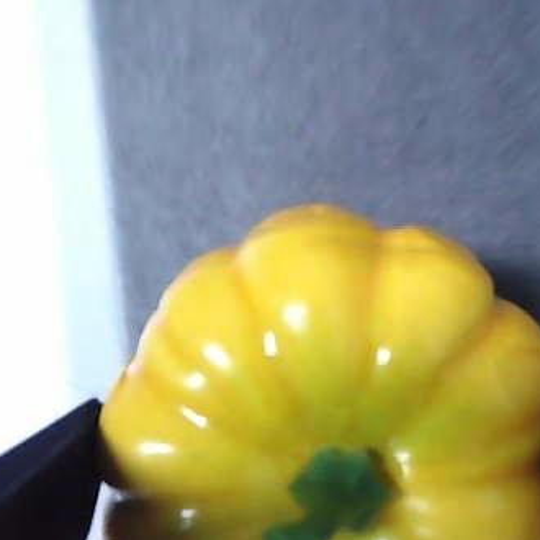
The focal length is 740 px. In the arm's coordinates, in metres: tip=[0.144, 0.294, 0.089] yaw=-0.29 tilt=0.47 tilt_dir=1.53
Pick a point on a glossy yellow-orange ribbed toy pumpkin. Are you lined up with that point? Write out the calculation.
Glossy yellow-orange ribbed toy pumpkin: at (339, 483)
Where the gripper would land: (333, 421)
Gap right in the picture ≈ 0.002 m
Gap up in the picture ≈ -0.007 m
Picture right, in the arm's axes = (cos(yaw), sin(yaw)) = (cos(-0.29), sin(-0.29)) = (0.958, -0.286)
Picture up, in the arm's axes = (-sin(yaw), cos(yaw)) = (0.286, 0.958)
Move = gap right × picture right + gap up × picture up = 0.002 × (0.958, -0.286) + (-0.007) × (0.286, 0.958) = (0.000, -0.007) m
New position = tip + move = (0.144, 0.294) + (0.000, -0.007) = (0.144, 0.287) m
Length of the move = √(0.000² + (-0.007)²) = 0.007 m
Lined up (within 0.02 m)? 0.007 < 0.02, so yes
